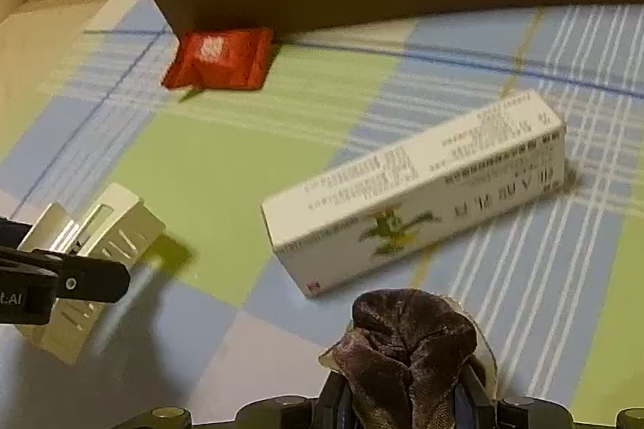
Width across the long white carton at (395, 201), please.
4.4 cm
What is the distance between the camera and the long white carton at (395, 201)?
21.3 cm
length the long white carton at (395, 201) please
12.5 cm
